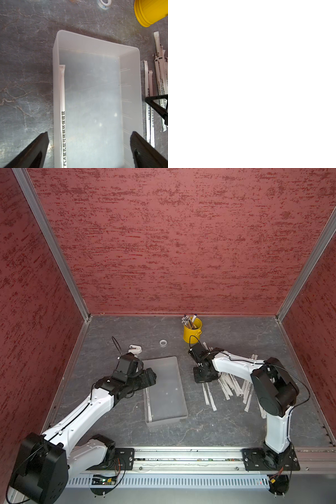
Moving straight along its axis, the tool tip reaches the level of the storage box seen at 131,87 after 129 mm.
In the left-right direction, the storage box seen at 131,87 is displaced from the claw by 99 mm right.
